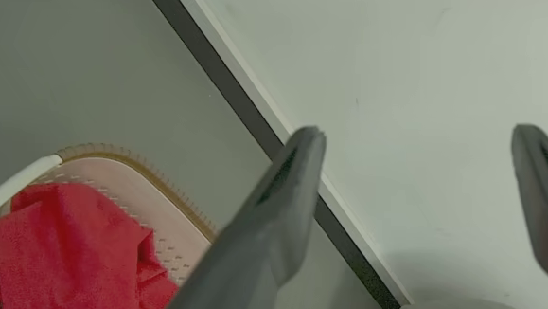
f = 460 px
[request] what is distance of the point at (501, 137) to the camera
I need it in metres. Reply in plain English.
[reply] I'd say 0.637 meters.
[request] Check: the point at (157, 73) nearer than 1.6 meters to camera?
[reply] yes
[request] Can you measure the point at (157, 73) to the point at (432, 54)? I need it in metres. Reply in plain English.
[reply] ~0.385 meters
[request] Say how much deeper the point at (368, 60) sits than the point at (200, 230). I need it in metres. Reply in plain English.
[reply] The point at (368, 60) is farther by 0.154 meters.
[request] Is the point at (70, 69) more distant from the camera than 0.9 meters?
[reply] no
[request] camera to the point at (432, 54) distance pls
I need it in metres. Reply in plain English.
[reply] 0.604 meters, roughly.
